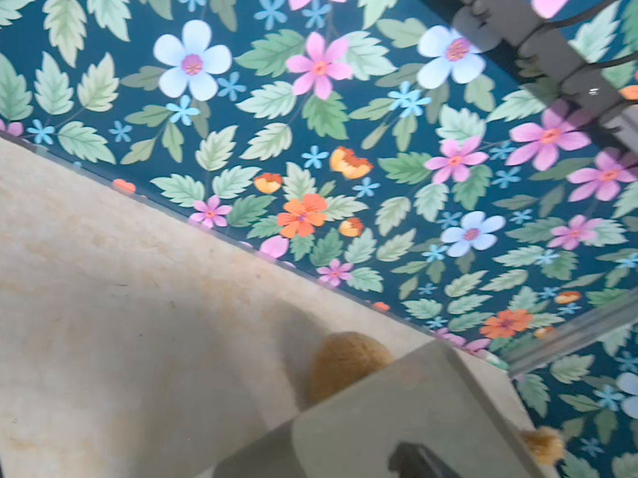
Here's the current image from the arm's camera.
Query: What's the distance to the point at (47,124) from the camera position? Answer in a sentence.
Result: The camera's distance to the point at (47,124) comes out to 459 mm.
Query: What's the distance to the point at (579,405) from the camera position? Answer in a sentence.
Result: The camera's distance to the point at (579,405) comes out to 912 mm.
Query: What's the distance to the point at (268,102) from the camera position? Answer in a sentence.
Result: The camera's distance to the point at (268,102) comes out to 521 mm.
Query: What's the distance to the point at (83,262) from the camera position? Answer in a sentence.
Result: The camera's distance to the point at (83,262) comes out to 407 mm.
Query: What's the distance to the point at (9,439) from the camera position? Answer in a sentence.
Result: The camera's distance to the point at (9,439) comes out to 272 mm.
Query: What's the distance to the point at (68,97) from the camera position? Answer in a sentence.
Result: The camera's distance to the point at (68,97) comes out to 447 mm.
